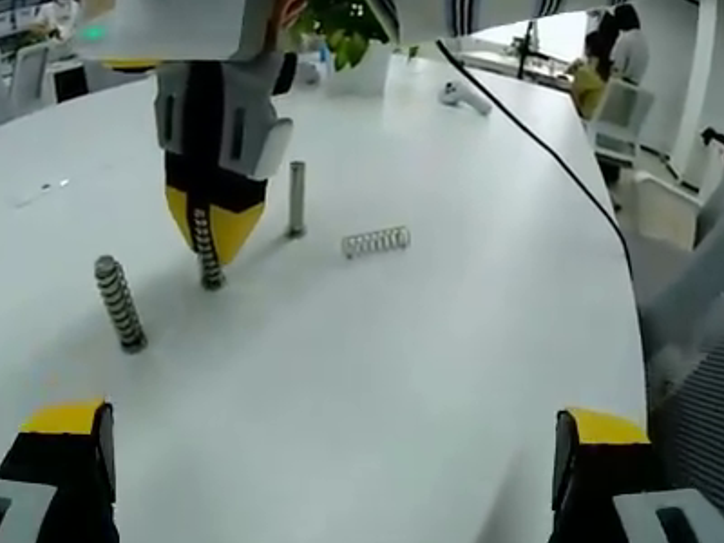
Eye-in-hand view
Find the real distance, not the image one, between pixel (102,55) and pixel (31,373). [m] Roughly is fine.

0.18 metres

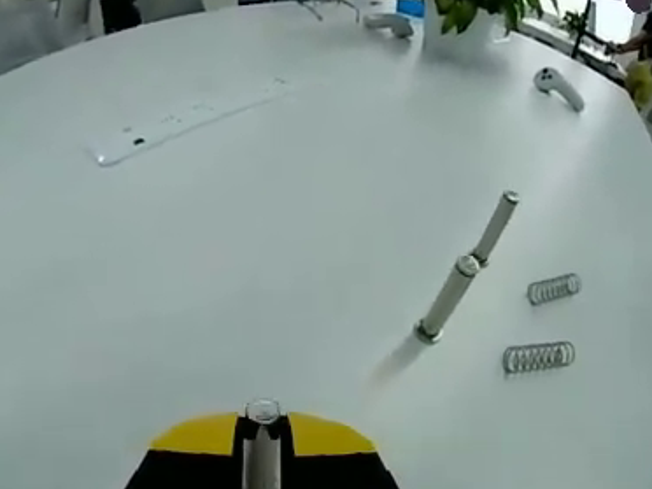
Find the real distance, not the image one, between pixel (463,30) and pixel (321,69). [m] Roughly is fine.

0.33 metres

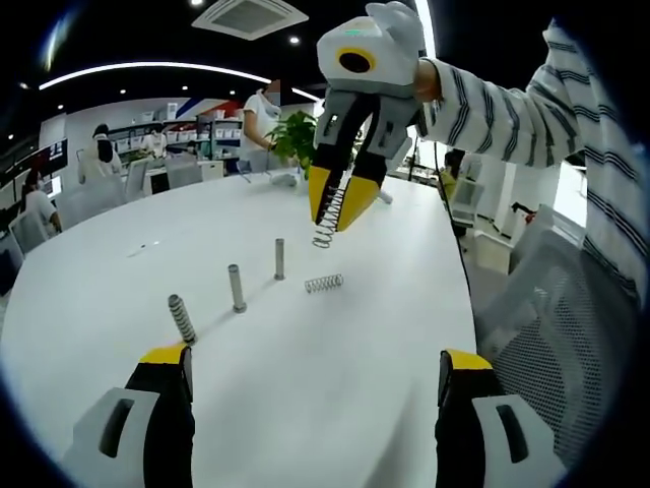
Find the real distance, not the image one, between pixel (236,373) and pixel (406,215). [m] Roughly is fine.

0.67 metres

